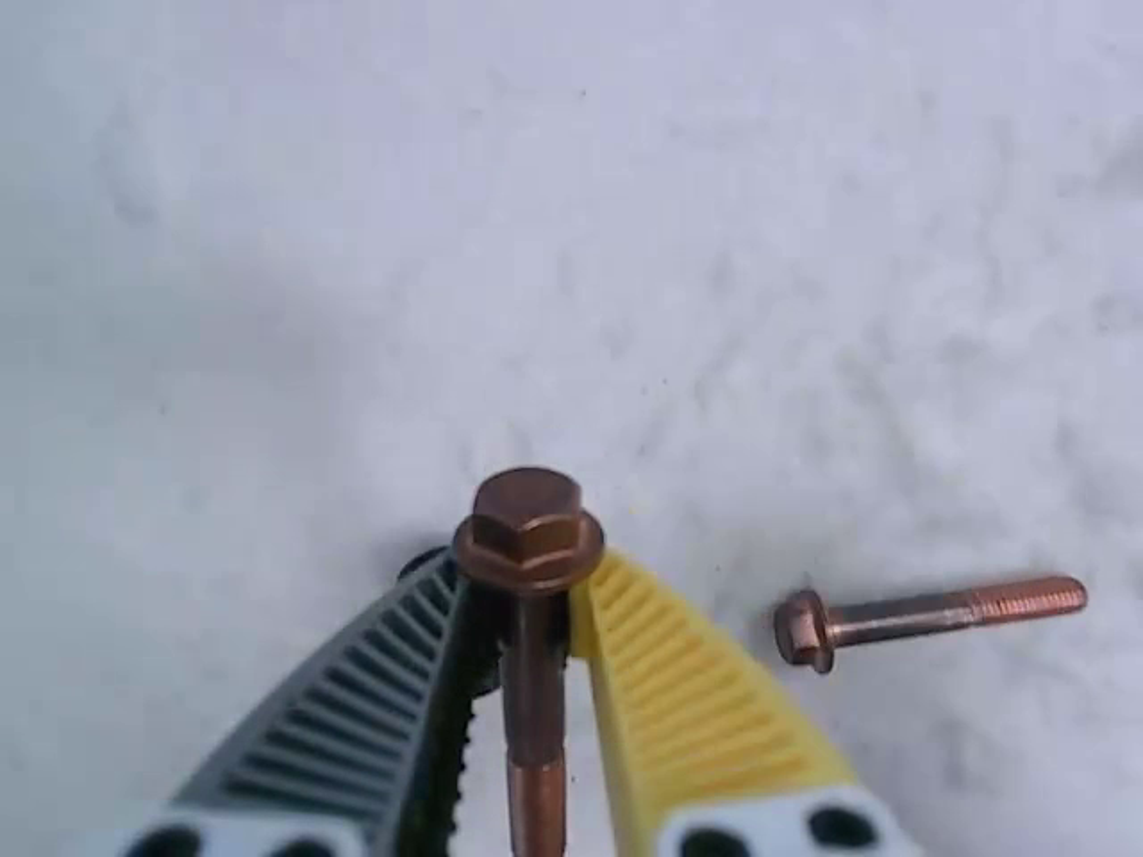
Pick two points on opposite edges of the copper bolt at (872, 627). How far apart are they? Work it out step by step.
Real size ≈ 6.1 cm
Edge pixels: (776, 633), (1026, 620)
Apparent size = √((1026 − 776)² + (633 − 620)²) = 250 px
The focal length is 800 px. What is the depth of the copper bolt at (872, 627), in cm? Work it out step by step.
Distance from the camera = focal length × real size / apparent size = 800 × 6.1 / 250 = 19.5 cm
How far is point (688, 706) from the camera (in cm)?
9.6
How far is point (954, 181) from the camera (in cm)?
16.8
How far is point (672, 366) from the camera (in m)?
0.18
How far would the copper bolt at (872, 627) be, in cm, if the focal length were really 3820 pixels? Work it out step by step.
Distance from the camera = focal length × real size / apparent size = 3820 × 6.1 / 250 = 93.2 cm
